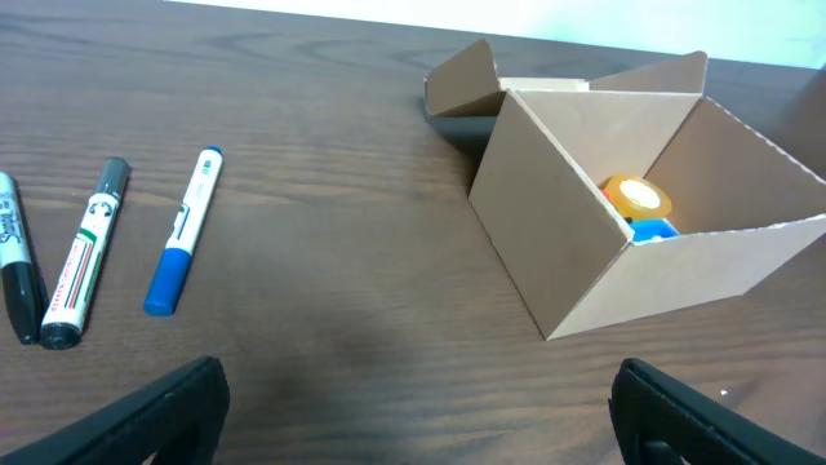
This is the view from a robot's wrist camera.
Between the white marker at (176,257) and the box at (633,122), which lies closer to the gripper fingers? Answer in JSON.
Answer: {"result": "white marker"}
Distance from the jaw tips to the yellow tape roll along the approach axis in mm? A rough figure will do. Answer in JSON.
Answer: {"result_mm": 265}
State the lateral offset of the yellow tape roll with respect to the gripper tips. I need it in mm. A rough figure will do. Answer in JSON. Use signs: + is right.
Answer: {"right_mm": 192}
